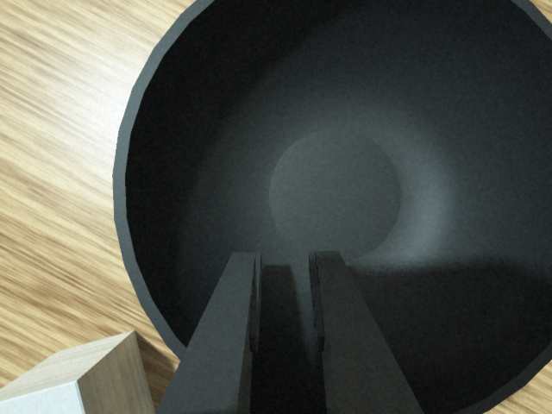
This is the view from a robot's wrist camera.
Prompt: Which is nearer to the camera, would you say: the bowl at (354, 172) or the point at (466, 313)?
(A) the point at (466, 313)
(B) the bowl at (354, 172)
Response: A

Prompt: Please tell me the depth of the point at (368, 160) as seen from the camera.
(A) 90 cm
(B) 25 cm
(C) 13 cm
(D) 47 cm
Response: C

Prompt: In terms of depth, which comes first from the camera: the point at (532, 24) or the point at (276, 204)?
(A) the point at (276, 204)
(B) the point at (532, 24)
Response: B

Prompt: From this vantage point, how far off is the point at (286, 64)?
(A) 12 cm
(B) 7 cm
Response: A

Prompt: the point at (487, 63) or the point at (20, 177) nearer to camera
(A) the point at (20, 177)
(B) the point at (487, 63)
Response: B

